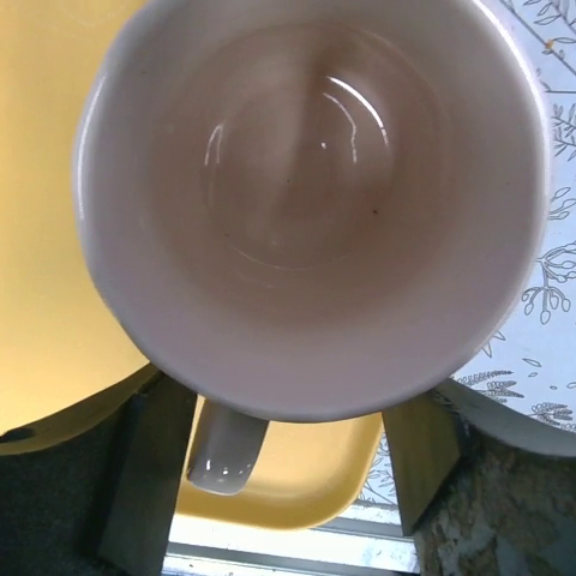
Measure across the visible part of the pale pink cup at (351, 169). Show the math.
Real size: about 8.5 cm
Edges: (100, 292), (533, 81)
Apparent size = sqrt((533 - 100)^2 + (292 - 81)^2) = 482 px
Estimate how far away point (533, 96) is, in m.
0.081
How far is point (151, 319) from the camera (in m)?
0.088
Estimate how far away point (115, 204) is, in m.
0.091
